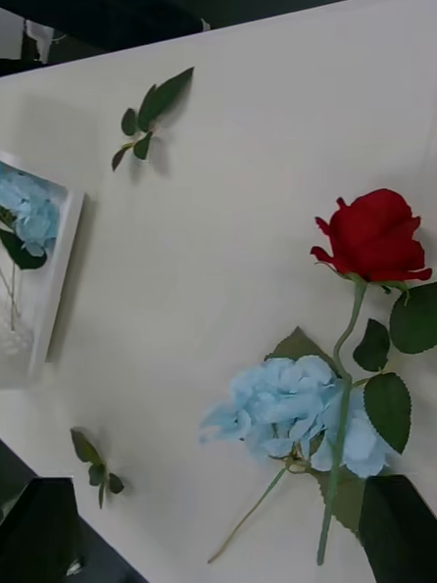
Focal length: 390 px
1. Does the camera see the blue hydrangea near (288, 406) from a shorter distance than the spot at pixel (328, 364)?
yes
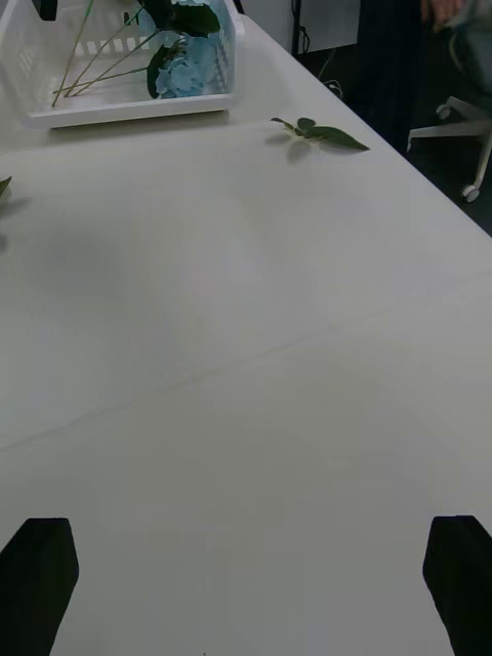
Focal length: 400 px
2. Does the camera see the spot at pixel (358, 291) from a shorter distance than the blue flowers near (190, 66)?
yes
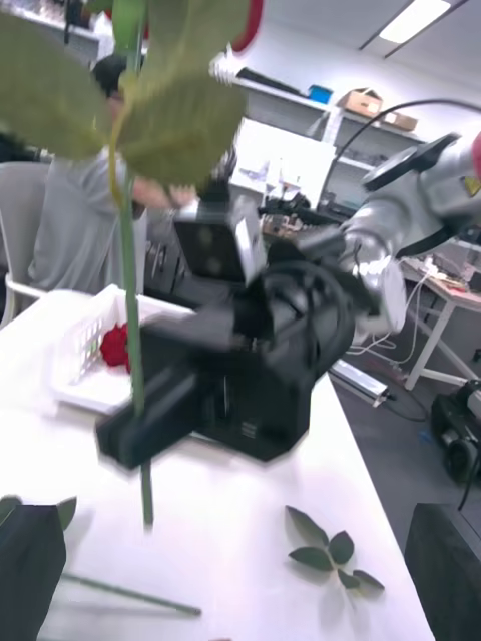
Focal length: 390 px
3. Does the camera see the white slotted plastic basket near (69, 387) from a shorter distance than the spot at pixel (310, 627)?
no
